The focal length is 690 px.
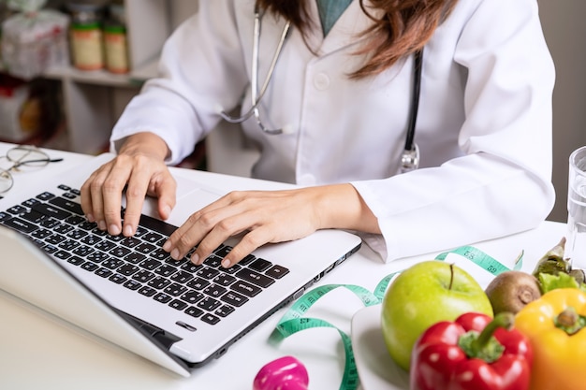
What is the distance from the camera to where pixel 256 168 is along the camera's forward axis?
4.77 ft

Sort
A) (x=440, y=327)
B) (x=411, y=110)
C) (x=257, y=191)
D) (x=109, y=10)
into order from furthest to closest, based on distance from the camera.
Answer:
1. (x=109, y=10)
2. (x=411, y=110)
3. (x=257, y=191)
4. (x=440, y=327)

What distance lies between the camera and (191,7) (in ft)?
7.23

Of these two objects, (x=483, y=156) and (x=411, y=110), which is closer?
(x=483, y=156)

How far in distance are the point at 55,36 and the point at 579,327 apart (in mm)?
2012

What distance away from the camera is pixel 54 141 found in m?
2.54

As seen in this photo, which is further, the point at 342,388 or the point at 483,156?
the point at 483,156

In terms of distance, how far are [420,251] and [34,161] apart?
69 centimetres

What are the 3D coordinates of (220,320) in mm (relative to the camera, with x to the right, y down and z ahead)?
(-77, 133, 735)

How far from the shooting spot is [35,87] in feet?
8.16

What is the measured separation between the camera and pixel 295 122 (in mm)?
1283

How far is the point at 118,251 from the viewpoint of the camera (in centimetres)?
87

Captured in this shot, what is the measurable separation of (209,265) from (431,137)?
1.85 ft

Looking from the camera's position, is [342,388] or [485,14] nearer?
[342,388]

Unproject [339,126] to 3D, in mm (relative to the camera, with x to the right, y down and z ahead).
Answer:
(83, -123, 1249)

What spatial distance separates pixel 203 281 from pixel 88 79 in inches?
62.6

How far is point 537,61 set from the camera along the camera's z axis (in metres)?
1.05

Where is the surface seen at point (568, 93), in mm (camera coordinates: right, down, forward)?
(702, -257, 1767)

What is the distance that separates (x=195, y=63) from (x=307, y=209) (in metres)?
0.57

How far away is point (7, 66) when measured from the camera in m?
2.24

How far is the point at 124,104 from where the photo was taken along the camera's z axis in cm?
253

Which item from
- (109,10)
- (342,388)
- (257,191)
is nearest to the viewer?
(342,388)

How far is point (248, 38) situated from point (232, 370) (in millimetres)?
768
